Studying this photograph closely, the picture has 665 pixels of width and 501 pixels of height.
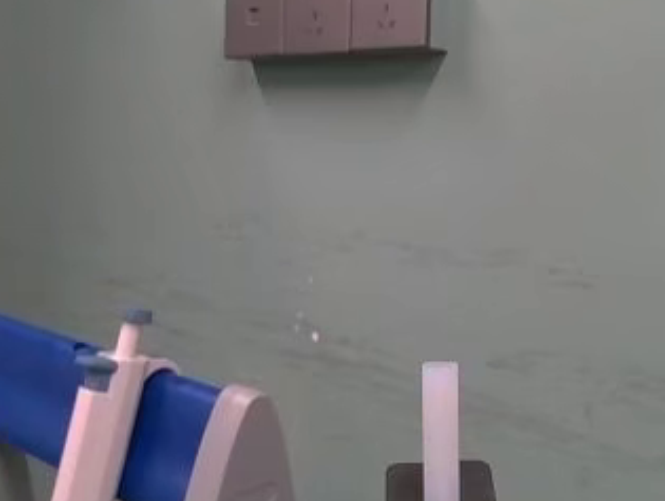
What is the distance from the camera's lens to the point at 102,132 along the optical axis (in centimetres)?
108.5

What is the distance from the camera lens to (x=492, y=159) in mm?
726

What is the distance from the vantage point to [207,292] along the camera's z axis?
0.975m

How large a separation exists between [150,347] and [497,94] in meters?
0.553

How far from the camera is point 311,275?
872mm

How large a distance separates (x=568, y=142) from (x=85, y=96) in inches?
26.86

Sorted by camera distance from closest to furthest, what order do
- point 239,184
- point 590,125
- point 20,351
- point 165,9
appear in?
point 20,351 < point 590,125 < point 239,184 < point 165,9

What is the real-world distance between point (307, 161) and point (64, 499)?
496mm

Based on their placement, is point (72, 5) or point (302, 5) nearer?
point (302, 5)

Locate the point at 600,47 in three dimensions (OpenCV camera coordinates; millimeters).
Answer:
(219, -165, 655)

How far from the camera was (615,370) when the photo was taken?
2.196 ft

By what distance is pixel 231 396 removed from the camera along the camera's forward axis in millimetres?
412

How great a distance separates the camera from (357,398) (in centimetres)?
84.3

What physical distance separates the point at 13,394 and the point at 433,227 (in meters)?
0.392

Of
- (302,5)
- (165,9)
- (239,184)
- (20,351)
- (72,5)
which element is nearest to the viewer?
(20,351)

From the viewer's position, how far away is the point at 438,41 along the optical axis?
0.737 meters

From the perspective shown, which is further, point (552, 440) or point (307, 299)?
point (307, 299)

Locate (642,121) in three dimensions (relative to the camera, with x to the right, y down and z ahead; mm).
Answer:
(246, -102, 638)

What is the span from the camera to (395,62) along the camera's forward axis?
2.573 ft

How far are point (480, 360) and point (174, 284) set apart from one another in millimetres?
419

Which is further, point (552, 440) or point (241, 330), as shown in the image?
point (241, 330)

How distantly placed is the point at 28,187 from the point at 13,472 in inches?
25.90

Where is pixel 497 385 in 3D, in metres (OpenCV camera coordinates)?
(0.147, 0.119, 0.740)
